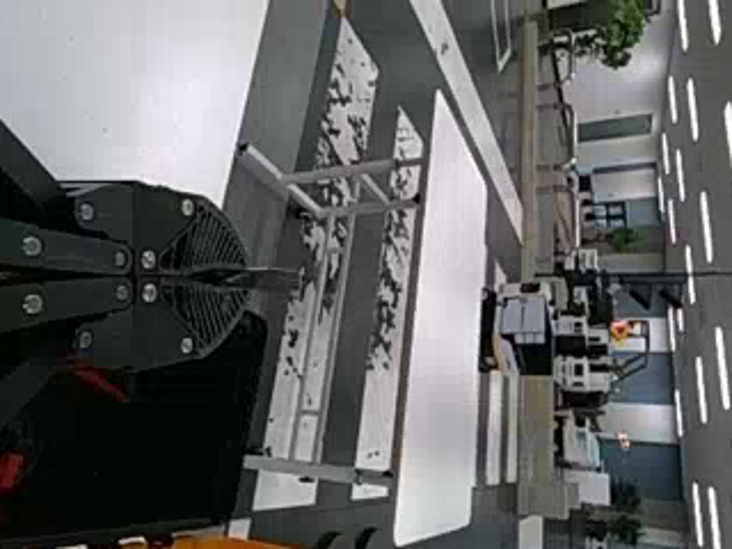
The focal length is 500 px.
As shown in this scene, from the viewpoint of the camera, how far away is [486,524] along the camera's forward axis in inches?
172.64

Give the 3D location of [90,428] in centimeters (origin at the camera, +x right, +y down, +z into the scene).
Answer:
(-24.0, 13.6, 45.3)

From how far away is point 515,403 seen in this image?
5.798 metres

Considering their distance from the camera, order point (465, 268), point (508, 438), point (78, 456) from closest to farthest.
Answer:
1. point (78, 456)
2. point (465, 268)
3. point (508, 438)

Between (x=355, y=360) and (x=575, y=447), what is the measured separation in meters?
6.628

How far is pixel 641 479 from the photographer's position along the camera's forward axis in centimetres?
1076.8

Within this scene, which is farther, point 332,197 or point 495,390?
point 495,390

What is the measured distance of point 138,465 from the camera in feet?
1.506

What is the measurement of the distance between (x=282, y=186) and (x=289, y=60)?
1.825 feet

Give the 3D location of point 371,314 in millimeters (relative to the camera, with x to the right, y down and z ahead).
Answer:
(36, 208, 2597)

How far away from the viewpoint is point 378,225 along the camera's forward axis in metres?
2.693

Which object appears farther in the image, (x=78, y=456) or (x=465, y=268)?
(x=465, y=268)

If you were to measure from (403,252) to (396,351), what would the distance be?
0.593 m

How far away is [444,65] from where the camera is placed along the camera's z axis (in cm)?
384.5

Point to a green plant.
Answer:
[614, 33]

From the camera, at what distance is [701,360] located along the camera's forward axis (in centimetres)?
818.1

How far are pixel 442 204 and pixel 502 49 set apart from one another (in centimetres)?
529.5

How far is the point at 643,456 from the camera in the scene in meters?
10.864
